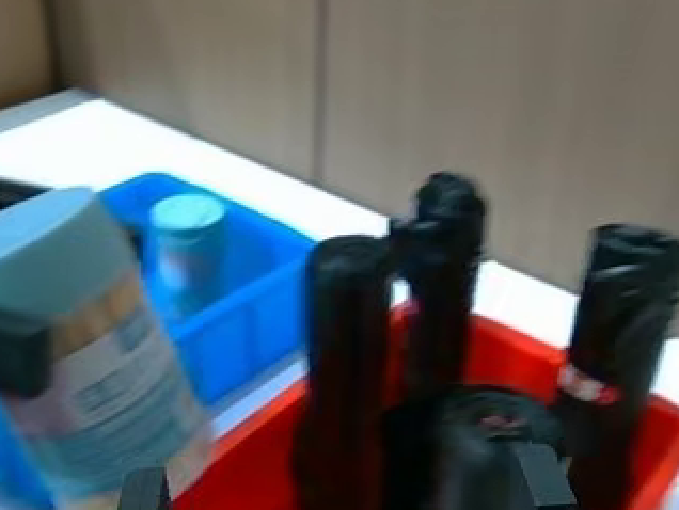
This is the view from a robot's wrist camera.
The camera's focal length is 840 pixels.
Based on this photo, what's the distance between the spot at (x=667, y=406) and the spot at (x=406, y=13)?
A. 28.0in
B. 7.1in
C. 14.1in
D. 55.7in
C
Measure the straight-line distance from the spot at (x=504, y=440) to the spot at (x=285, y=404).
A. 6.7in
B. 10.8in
A
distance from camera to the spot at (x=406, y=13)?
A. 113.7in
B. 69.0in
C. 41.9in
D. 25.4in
D
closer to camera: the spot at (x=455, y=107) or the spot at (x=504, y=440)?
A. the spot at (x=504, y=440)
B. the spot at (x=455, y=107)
A
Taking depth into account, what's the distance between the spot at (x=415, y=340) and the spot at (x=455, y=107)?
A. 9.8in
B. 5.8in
A
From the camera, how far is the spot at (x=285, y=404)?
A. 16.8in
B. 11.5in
A
